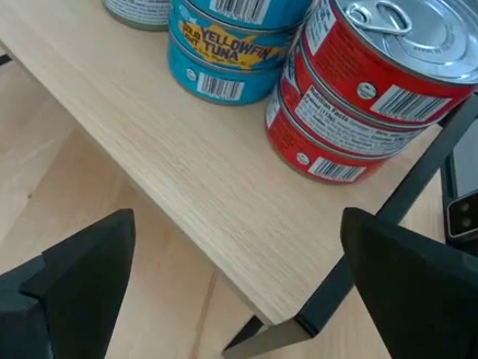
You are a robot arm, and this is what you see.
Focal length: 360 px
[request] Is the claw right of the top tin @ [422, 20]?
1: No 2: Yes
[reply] 1: No
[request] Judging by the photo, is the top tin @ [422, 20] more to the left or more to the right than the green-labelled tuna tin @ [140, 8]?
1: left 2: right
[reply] 2: right
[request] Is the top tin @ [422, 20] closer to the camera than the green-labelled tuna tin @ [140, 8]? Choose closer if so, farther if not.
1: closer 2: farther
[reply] 1: closer
